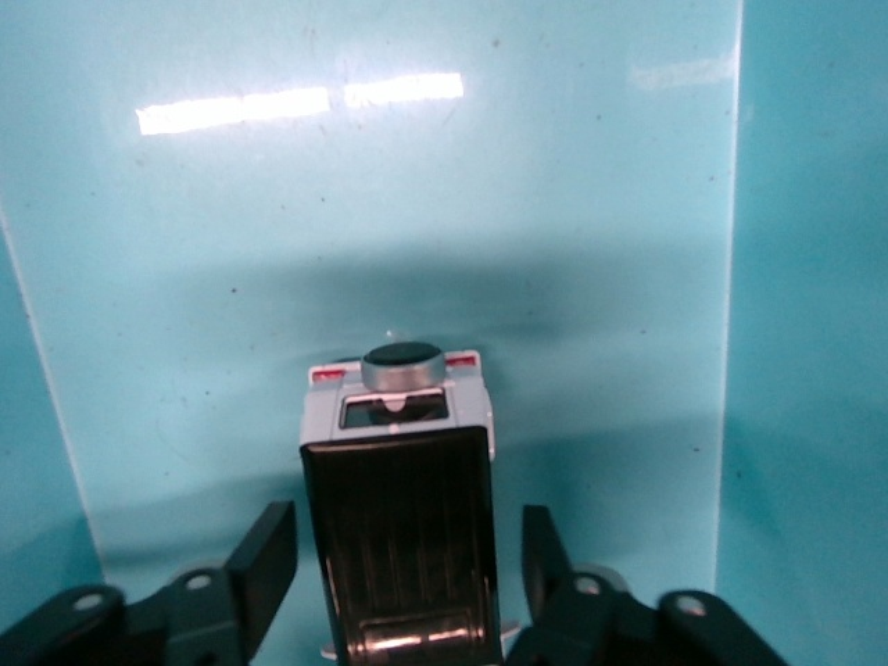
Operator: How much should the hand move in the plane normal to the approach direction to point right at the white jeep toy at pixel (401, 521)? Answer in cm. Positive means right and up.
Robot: -0.1, 1.9
